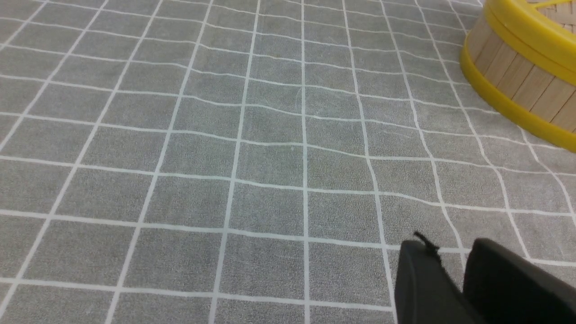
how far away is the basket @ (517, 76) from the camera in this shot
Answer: 34.8 centimeters
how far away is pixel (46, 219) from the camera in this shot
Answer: 21.8 centimeters
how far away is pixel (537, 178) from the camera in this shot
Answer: 31.2 centimeters
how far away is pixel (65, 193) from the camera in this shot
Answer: 23.1 centimeters
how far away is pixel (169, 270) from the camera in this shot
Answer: 20.9 centimeters
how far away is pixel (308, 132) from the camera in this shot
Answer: 30.5 centimeters
